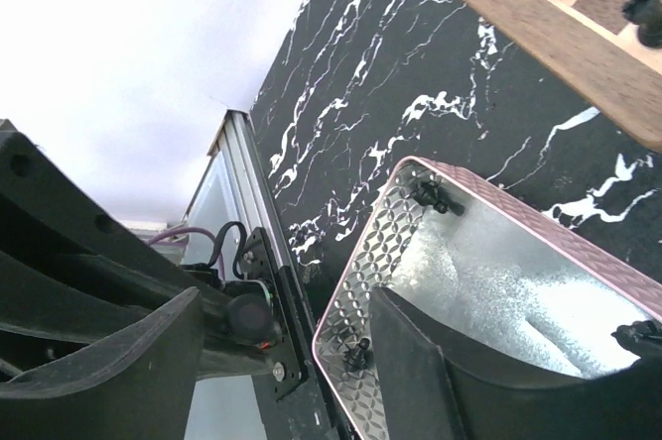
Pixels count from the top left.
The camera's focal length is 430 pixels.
How far should I advance the hand so its fingertips are level with the board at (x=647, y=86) (mm)? Digits only.
83
What's the left-right separation from the fingertips to the board (mm)?
right 154
